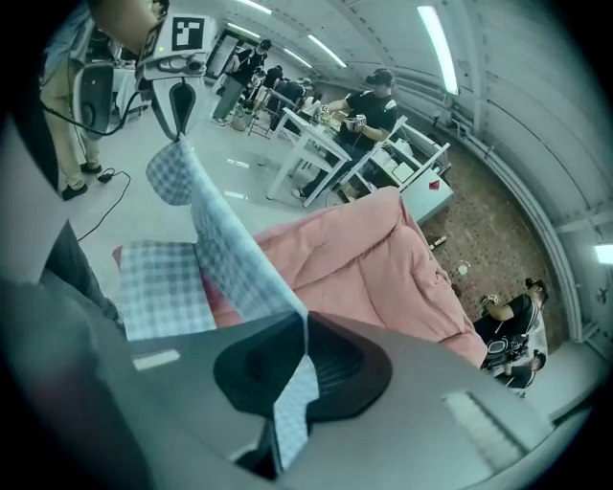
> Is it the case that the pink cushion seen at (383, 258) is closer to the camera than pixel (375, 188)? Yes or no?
Yes
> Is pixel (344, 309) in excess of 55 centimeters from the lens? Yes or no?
No
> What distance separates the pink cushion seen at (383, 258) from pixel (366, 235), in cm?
8.4 centimeters
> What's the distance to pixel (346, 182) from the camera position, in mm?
2660 millimeters
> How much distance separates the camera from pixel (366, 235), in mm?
379 millimeters
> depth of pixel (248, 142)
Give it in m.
1.956 meters
